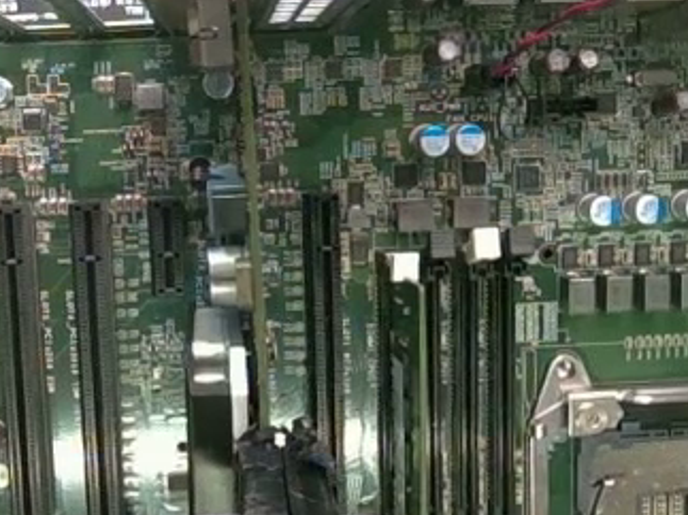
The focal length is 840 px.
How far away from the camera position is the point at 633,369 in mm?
247

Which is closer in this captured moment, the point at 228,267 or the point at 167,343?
the point at 228,267

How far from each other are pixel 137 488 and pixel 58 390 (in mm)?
35

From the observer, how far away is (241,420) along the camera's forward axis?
6.37 inches

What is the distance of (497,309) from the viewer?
0.775 feet

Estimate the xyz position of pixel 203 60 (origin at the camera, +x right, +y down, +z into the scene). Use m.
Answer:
(-0.027, -0.038, 0.159)

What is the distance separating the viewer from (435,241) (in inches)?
8.53

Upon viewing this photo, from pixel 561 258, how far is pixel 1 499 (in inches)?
6.59

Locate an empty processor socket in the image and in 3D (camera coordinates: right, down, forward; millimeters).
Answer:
(657, 488), at (87, 65, 252)

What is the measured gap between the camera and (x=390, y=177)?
229mm

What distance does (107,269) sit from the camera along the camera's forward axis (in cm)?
22.0

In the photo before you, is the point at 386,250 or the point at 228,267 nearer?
the point at 228,267

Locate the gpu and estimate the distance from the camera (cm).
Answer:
(237, 243), 17.0 cm

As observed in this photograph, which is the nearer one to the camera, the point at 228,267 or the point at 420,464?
the point at 228,267

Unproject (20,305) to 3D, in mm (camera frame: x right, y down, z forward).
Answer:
(-86, 13, 217)

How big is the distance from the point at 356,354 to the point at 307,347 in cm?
1.4

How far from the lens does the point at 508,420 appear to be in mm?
242

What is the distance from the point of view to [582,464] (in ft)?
0.812

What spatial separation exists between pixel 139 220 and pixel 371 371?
0.248 ft
